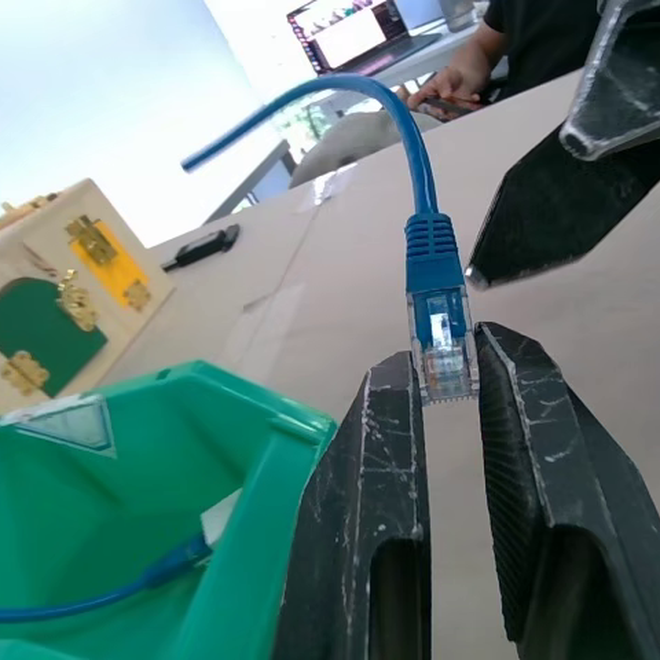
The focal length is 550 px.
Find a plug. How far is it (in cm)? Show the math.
Pixel: (442, 329)
Edges: (408, 311), (468, 303)
Span in the image = √((468 - 408)² + (311 - 303)²) = 61 px
Actual span ≈ 1.2 cm
Depth = focal length × actual span / span in the image = 550 × 1.2 / 61 = 10.8 cm
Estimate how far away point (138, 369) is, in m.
0.45
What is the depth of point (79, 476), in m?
0.27
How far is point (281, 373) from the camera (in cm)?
34.2
